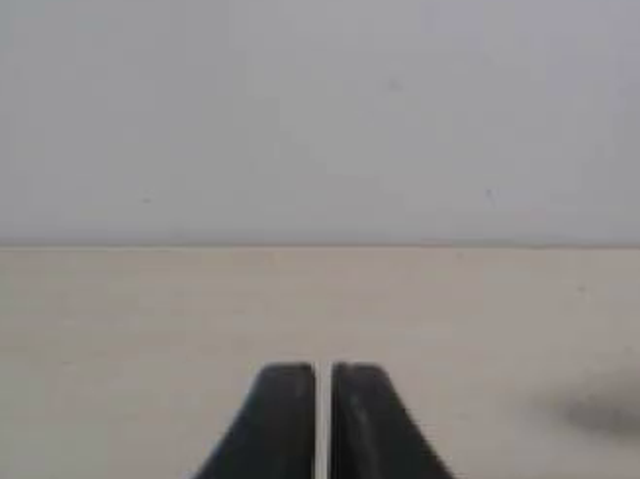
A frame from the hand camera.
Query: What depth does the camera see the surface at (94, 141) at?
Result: 68.5 cm
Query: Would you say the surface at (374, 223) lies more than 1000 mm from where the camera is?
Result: nope
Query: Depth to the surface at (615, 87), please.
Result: 70.0 cm
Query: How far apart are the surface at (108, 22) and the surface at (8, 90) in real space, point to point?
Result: 8.6 cm
